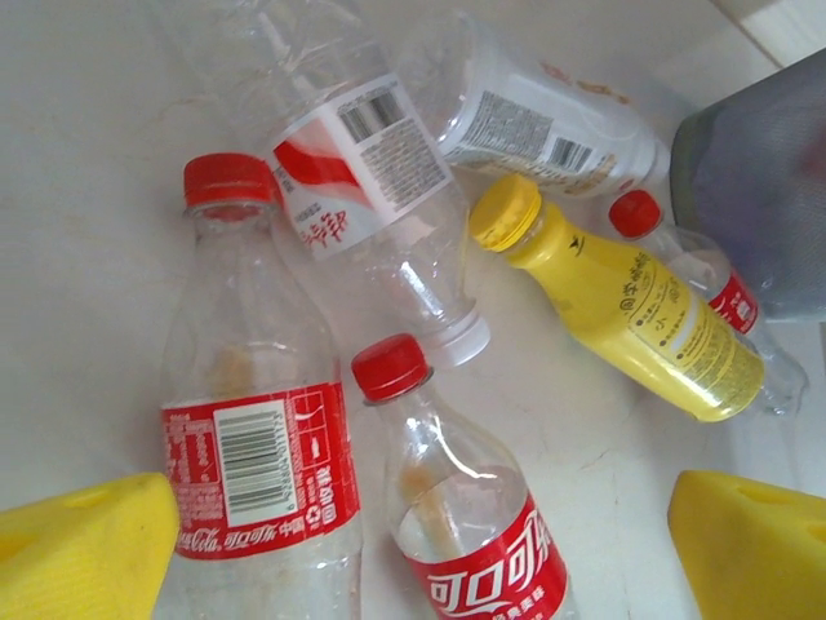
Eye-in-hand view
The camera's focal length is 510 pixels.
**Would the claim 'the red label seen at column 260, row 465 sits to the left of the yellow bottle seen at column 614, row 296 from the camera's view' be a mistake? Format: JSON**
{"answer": "no"}

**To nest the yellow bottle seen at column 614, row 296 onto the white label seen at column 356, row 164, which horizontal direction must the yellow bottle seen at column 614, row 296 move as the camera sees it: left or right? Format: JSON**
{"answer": "left"}

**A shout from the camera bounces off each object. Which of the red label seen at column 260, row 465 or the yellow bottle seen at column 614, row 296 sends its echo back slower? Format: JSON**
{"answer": "the yellow bottle"}

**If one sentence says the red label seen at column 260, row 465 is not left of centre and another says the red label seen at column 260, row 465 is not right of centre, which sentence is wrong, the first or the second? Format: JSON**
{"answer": "the first"}

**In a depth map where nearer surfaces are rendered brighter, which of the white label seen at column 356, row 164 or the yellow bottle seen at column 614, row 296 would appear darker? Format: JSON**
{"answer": "the yellow bottle"}

